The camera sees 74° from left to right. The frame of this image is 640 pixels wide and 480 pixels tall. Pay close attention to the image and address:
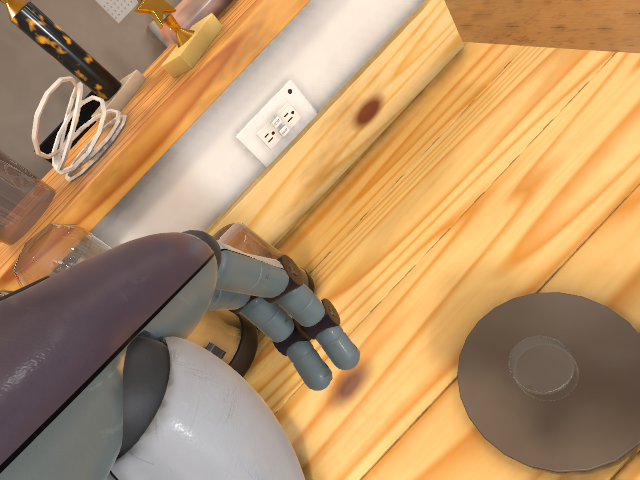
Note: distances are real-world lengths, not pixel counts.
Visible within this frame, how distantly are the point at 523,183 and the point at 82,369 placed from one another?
19.61 inches

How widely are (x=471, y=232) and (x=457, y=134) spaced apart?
17.5 centimetres

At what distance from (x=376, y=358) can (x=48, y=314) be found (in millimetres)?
423

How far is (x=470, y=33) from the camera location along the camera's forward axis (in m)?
2.382

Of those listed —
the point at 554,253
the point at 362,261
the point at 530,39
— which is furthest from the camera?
the point at 530,39

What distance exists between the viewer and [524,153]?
501 millimetres

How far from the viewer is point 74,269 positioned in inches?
3.49

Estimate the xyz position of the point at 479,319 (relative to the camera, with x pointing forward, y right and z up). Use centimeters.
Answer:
(41.8, 15.7, -7.8)

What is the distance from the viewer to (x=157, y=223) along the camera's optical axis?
615 mm

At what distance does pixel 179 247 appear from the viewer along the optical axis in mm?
111

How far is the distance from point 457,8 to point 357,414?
9.288 ft

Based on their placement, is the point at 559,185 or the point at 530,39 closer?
the point at 559,185

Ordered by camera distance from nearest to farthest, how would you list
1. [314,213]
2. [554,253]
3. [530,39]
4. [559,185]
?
[554,253] → [559,185] → [314,213] → [530,39]

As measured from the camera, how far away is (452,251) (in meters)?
0.483

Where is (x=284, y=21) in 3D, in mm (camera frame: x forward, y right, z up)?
(539, -45, 278)

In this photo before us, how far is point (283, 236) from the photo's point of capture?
69.6cm

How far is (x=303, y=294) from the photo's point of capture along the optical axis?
18.3 cm

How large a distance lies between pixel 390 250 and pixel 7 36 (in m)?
3.933

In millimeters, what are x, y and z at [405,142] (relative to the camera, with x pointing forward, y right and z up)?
(647, 130, 149)

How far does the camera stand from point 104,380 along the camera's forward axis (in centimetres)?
6.8

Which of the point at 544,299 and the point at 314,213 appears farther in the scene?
the point at 314,213

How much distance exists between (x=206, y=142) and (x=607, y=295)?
0.504 metres

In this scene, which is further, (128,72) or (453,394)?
(128,72)
